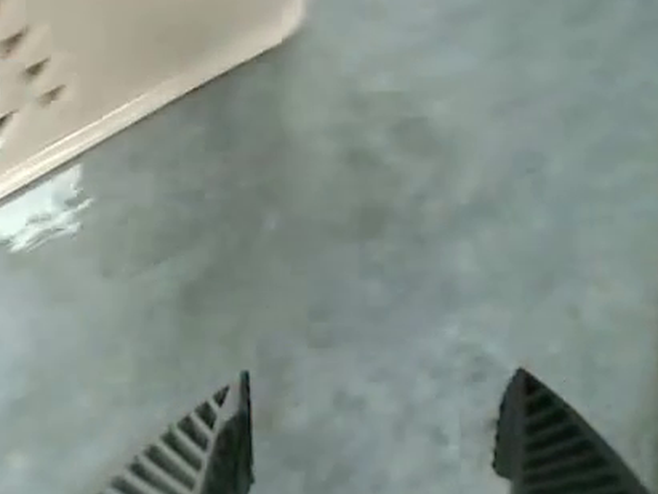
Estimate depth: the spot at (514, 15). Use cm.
25 cm
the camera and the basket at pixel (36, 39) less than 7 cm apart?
Nope
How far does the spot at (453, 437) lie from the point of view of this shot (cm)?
22 cm
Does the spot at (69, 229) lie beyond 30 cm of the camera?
Nope
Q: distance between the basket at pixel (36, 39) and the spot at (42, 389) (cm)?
10 cm
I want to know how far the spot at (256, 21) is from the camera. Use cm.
22 cm
